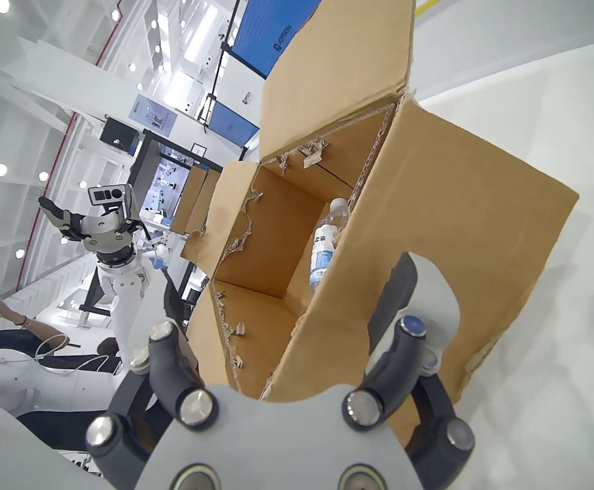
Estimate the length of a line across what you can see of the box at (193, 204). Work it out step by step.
Actual span ~ 28.7 cm
Endpoints: (184, 233), (206, 170)
Span in pixels = sqrt((206 - 184)**2 + (233 - 170)**2) = 67 px
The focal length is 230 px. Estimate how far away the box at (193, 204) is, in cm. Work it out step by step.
Distance = focal length * actual span / span in pixels = 230 * 28.7 / 67 = 98.5 cm
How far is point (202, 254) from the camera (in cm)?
46.7
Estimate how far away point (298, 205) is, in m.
0.415
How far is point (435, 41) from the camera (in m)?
1.198
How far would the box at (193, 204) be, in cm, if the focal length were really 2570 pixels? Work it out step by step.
Distance = focal length * actual span / span in pixels = 2570 * 28.7 / 67 = 1100.9 cm
